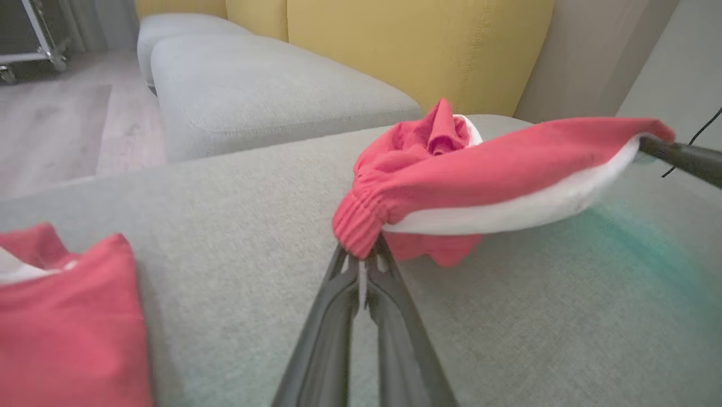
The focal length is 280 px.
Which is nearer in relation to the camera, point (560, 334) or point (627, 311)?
point (560, 334)

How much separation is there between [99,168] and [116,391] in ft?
3.757

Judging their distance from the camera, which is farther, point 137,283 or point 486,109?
point 486,109

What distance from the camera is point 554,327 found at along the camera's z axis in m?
0.170

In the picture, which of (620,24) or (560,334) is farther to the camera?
(620,24)

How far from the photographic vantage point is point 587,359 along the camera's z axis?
0.156 meters

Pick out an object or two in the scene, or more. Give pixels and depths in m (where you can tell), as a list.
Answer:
- ribbed red cuff [358, 226]
- yellow backrest [423, 44]: 0.728 m
- cushion [433, 133]

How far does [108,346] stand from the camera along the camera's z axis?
4.51 inches

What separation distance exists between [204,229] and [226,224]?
1.5cm

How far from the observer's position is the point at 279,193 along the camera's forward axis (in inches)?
9.74

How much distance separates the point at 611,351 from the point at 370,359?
0.511 feet

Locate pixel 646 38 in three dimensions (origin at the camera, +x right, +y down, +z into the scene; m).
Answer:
(0.738, -0.428, 0.682)

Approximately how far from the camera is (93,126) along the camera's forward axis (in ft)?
3.791

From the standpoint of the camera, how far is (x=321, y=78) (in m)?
0.672

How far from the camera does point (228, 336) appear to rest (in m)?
0.139

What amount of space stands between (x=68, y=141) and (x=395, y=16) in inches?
51.25

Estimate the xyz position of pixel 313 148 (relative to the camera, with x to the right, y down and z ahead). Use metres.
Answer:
(-0.057, -0.065, 0.334)

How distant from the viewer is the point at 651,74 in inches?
30.99
